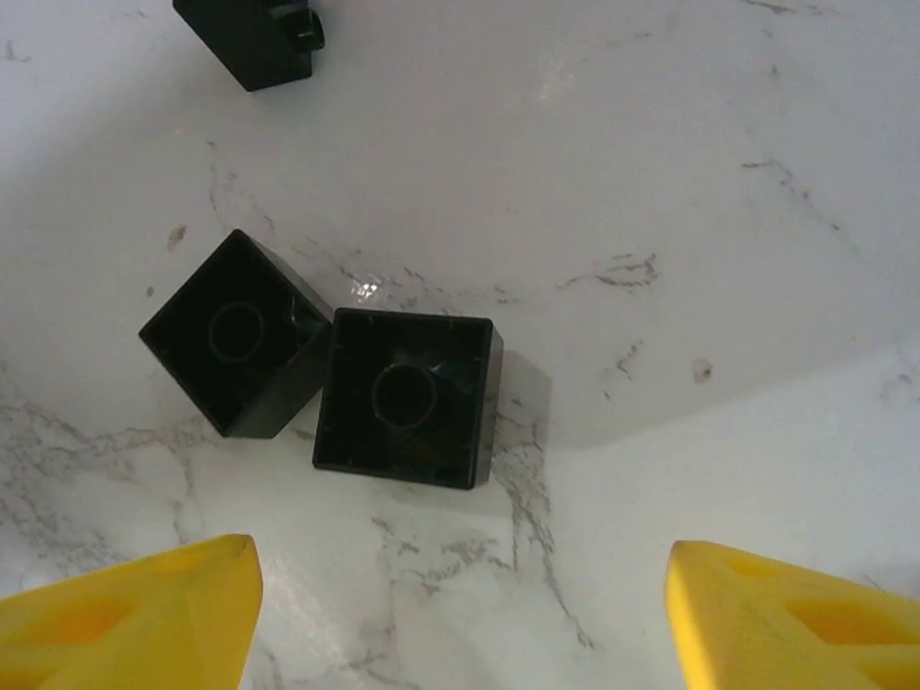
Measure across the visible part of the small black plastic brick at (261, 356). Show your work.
True size ≈ 3.5 cm
Endpoints: (187, 282), (306, 401)
Apparent size = √((306 - 187)² + (401 - 282)²) = 168 px
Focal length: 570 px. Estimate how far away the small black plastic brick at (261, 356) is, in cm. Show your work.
Distance from the camera = focal length × true size / apparent size = 570 × 3.5 / 168 = 11.9 cm
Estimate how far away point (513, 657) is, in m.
0.116
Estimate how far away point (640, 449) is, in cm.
11.8
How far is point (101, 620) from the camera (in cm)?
7.2
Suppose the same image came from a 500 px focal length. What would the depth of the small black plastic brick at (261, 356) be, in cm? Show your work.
Distance from the camera = focal length × true size / apparent size = 500 × 3.5 / 168 = 10.4 cm
